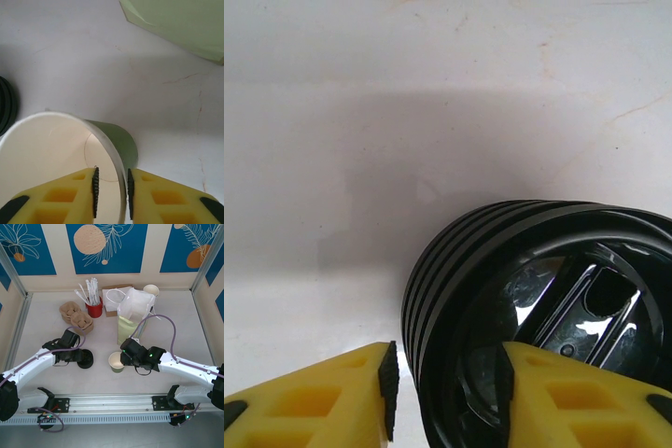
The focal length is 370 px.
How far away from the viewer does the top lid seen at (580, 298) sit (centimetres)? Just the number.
11.7
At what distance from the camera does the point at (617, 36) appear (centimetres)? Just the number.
15.8
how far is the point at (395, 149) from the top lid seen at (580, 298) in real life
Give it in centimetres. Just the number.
8.8
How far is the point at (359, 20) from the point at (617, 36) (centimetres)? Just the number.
10.9
